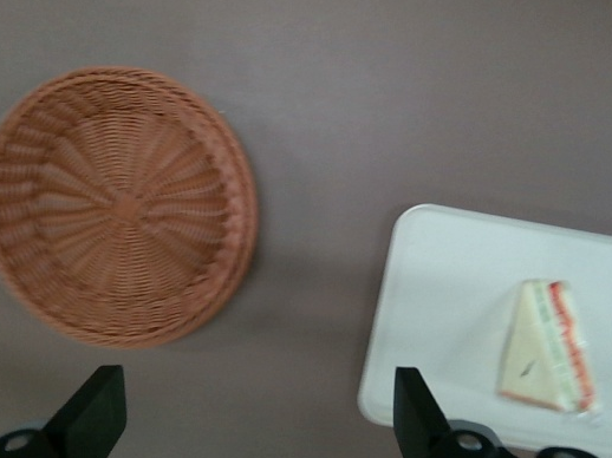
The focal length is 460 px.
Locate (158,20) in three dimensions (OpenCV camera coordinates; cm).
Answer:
(-16.1, -22.8, 49.5)

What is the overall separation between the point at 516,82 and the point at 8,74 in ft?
1.852

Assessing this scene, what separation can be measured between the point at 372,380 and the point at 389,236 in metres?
0.173

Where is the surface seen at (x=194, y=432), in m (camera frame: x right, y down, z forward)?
(-0.137, 0.249, 0.556)

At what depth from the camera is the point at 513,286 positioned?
53.2 centimetres

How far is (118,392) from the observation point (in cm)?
14.6

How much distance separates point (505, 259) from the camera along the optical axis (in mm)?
528

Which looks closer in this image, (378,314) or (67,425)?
(67,425)

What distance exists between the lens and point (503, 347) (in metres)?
0.542

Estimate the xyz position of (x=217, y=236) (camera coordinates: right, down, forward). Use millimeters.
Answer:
(-98, 8, 510)

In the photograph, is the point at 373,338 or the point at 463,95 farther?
the point at 373,338

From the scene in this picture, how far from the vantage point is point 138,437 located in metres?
0.557

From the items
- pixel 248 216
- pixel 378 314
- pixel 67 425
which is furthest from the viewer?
pixel 378 314

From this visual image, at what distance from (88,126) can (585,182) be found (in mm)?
558

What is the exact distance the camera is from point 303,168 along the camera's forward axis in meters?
0.515

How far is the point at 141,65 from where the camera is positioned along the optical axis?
50.1cm

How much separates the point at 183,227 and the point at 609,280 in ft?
1.610

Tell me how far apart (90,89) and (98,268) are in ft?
0.647

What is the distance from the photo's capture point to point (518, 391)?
1.788 ft

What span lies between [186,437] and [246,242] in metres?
0.269

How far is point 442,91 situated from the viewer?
506mm

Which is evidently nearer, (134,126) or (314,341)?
(134,126)

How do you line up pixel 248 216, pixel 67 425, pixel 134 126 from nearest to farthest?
pixel 67 425 → pixel 248 216 → pixel 134 126
